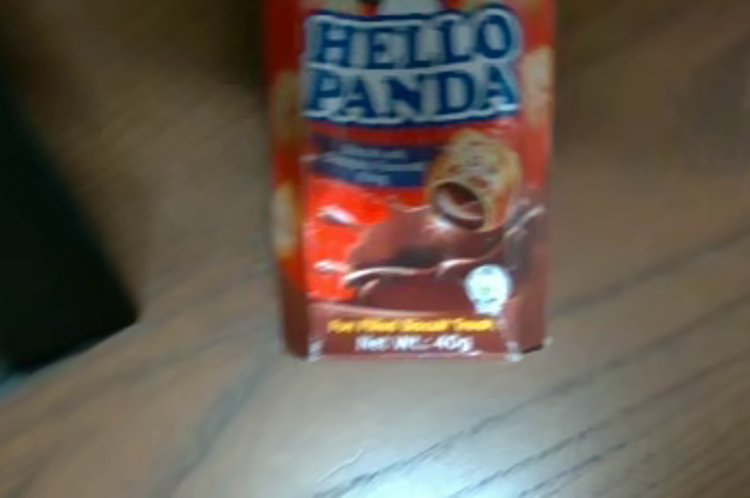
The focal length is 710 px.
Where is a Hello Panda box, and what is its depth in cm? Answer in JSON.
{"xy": [410, 24], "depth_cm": 17.1}
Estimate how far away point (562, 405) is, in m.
0.232
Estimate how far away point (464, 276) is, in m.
0.182
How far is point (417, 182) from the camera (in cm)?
17.8
